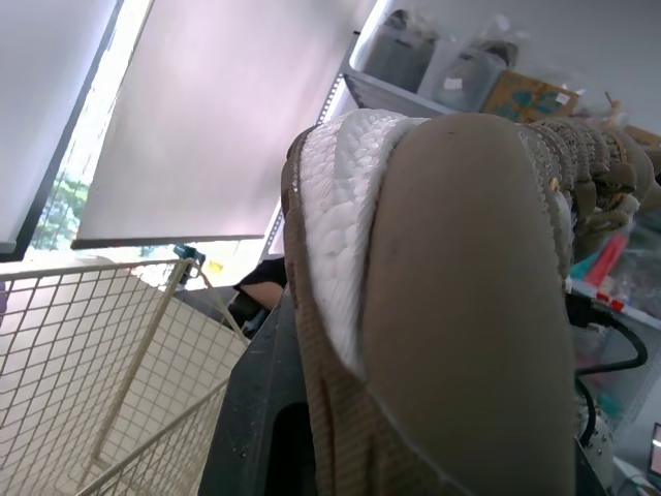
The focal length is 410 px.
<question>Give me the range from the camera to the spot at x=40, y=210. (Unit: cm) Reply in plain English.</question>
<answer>The spot at x=40, y=210 has a depth from the camera of 93 centimeters.</answer>
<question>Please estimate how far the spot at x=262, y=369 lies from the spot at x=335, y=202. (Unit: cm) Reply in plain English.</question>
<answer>The Euclidean distance from the spot at x=262, y=369 to the spot at x=335, y=202 measures 3 centimeters.</answer>
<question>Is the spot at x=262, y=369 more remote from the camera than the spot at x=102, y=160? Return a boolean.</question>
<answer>false</answer>
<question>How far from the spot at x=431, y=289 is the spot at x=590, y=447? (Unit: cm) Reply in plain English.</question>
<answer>Measured in 3D, the distance from the spot at x=590, y=447 to the spot at x=431, y=289 is 34 centimeters.</answer>
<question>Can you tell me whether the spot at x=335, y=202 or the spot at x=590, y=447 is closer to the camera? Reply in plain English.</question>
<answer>Of the spot at x=335, y=202 and the spot at x=590, y=447, the one in front from the camera's view is the spot at x=335, y=202.</answer>
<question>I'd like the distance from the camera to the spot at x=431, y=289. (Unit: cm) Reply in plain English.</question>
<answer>From the viewpoint of this photo, the spot at x=431, y=289 is 6 centimeters away.</answer>
